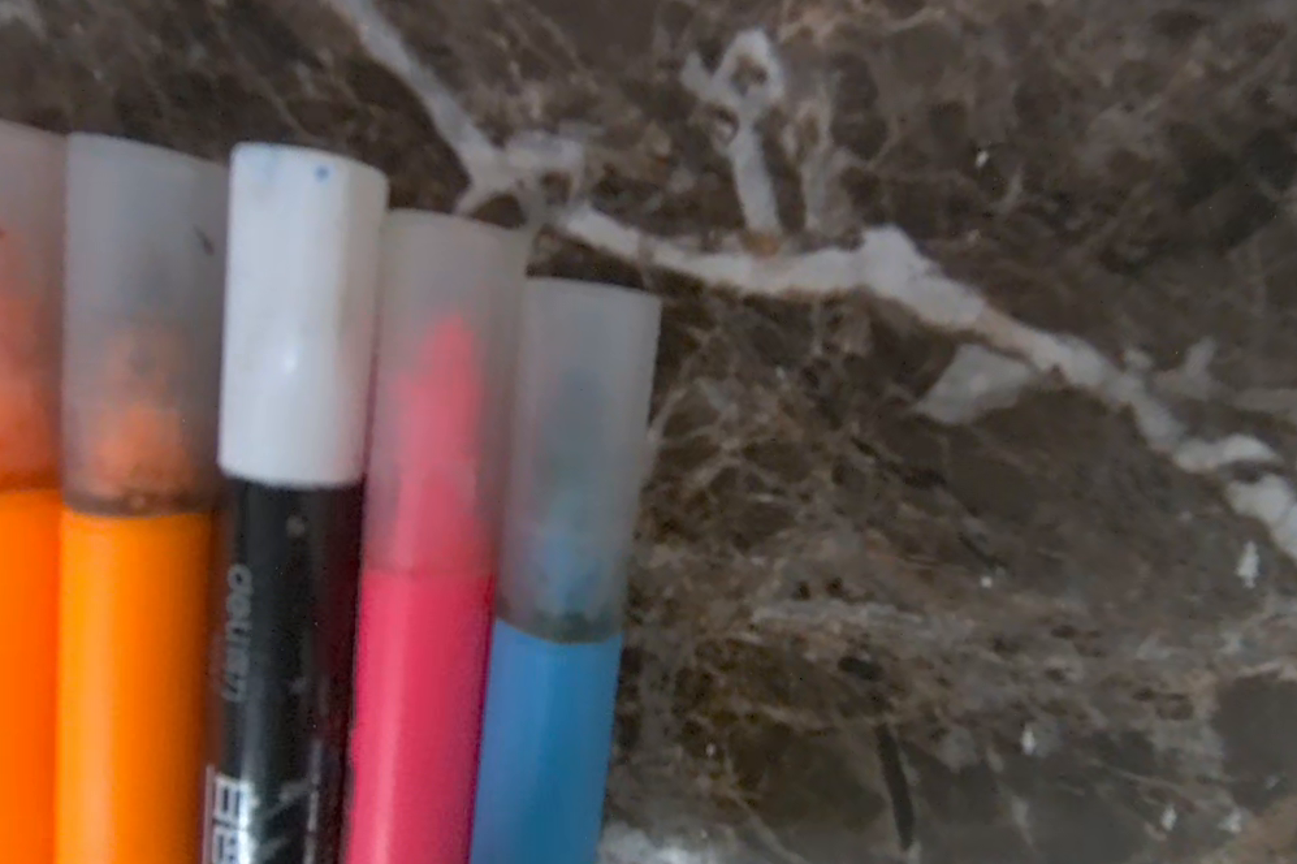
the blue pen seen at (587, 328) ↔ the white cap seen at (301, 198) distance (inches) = 1.2
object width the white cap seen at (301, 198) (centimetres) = 1.6
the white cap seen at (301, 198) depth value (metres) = 0.086
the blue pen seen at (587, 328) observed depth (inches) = 3.7
